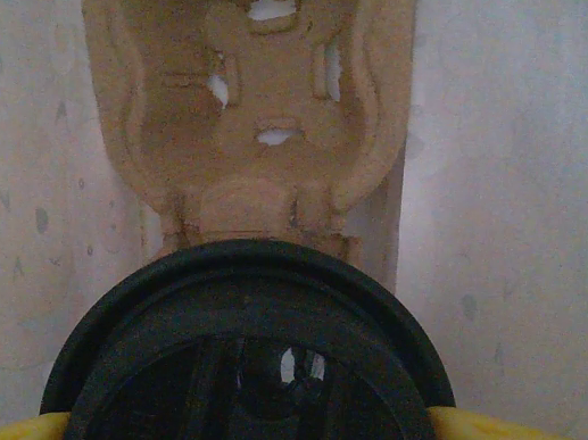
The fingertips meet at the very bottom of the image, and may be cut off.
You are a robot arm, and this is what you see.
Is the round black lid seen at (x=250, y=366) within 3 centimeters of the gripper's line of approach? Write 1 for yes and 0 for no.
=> 1
